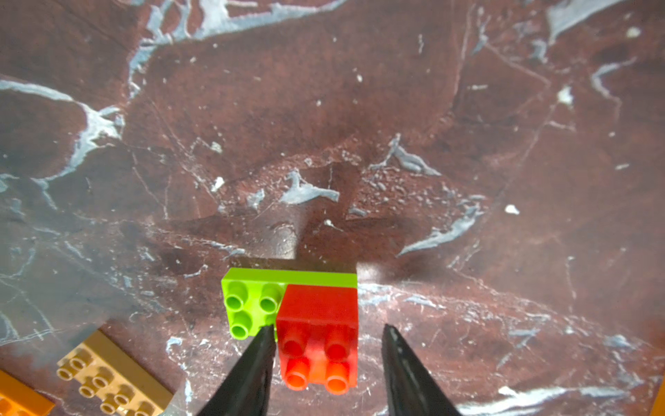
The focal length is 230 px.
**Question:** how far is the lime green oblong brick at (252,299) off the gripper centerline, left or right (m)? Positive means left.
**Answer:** +0.035

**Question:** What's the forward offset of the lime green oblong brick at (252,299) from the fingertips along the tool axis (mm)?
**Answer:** 14

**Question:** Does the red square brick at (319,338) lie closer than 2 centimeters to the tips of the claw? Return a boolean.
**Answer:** true

